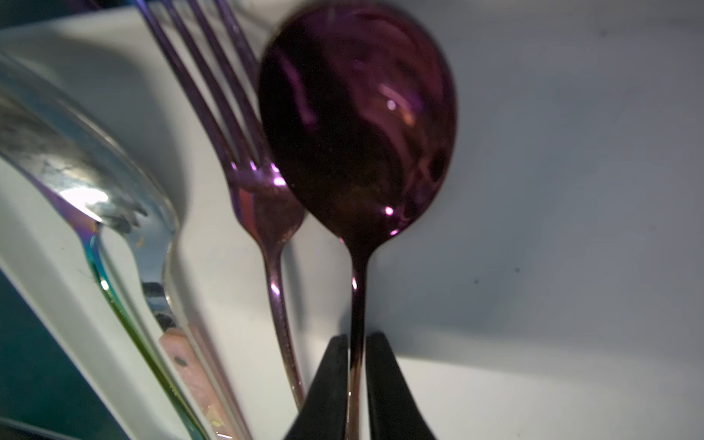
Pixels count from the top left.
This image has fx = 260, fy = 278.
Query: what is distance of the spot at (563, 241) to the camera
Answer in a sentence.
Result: In camera coordinates, the spot at (563, 241) has a depth of 0.069 m.
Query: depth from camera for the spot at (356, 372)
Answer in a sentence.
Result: The depth at the spot at (356, 372) is 0.095 m.
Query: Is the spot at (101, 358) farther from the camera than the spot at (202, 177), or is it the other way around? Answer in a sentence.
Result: Comparing how far the spot at (101, 358) and the spot at (202, 177) are from the camera, the farther is the spot at (101, 358).
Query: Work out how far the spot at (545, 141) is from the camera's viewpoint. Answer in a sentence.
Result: The spot at (545, 141) has a depth from the camera of 0.060 m.
